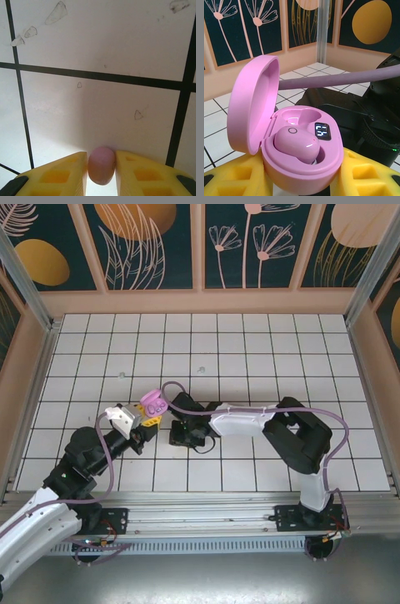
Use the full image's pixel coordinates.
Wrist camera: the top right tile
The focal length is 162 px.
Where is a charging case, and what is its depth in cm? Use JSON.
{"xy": [304, 173], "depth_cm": 6.2}
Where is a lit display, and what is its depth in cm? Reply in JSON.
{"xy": [321, 132], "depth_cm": 8.6}
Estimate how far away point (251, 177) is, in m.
0.062
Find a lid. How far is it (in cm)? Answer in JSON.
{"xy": [251, 106], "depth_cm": 5.4}
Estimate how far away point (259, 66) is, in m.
0.065
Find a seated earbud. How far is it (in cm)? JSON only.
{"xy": [295, 143], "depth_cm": 6.9}
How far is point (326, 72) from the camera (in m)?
0.818
